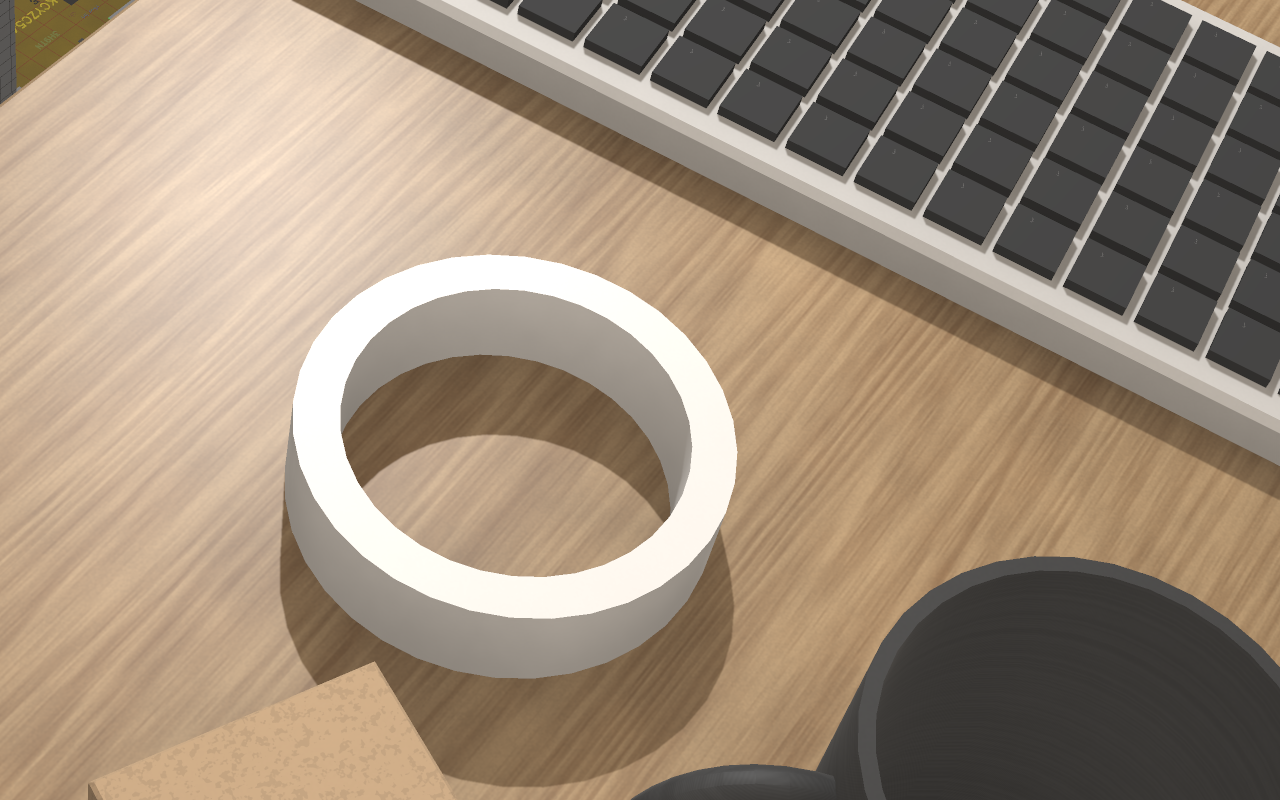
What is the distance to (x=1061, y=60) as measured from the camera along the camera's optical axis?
62.3 cm

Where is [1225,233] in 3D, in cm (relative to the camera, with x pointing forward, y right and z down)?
(59.6, 14.6, -4.2)

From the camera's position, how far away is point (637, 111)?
0.59 m

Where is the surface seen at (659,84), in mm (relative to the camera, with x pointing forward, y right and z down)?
(594, 5, -79)

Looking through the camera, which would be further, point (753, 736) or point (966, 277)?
point (966, 277)

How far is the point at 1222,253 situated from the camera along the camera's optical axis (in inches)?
23.29

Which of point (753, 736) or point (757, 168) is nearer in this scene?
point (753, 736)

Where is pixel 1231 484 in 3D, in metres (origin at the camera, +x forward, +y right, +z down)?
(0.570, 0.141, 0.020)

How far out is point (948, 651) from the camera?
43.1cm

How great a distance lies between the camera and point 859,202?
58.3 centimetres

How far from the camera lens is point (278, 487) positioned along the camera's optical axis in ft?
1.70

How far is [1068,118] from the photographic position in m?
0.61

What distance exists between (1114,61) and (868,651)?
7.63 inches

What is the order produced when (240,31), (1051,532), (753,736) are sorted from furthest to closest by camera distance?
(240,31) > (1051,532) > (753,736)

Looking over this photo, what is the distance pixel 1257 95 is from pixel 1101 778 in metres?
0.24

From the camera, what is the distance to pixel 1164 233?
59.6 centimetres

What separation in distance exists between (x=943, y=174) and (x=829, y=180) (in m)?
0.03

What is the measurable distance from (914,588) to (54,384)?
196 millimetres

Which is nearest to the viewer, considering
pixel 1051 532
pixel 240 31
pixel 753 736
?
pixel 753 736

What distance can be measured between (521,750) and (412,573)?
1.72 inches

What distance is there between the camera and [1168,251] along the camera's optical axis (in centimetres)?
58.9

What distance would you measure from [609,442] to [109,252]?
0.12 metres
